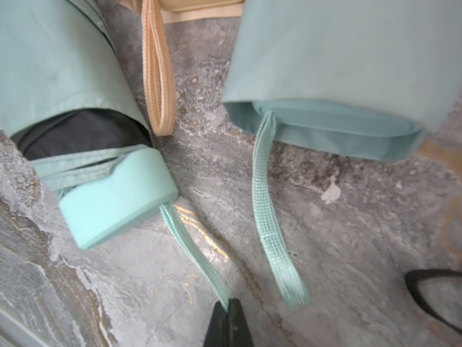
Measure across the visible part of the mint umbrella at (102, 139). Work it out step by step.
True span ≈ 5.1 cm
Endpoints: (36, 175), (144, 117)
Apparent span = √((144 - 36)² + (175 - 117)²) = 123 px
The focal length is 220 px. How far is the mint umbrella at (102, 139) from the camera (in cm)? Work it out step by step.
Depth = focal length × true span / apparent span = 220 × 5.1 / 123 = 9.1 cm
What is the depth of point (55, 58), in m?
0.087
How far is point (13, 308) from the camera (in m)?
0.144
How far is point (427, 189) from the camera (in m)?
0.086
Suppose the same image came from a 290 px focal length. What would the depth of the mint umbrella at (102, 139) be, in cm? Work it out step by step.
Depth = focal length × true span / apparent span = 290 × 5.1 / 123 = 12.0 cm
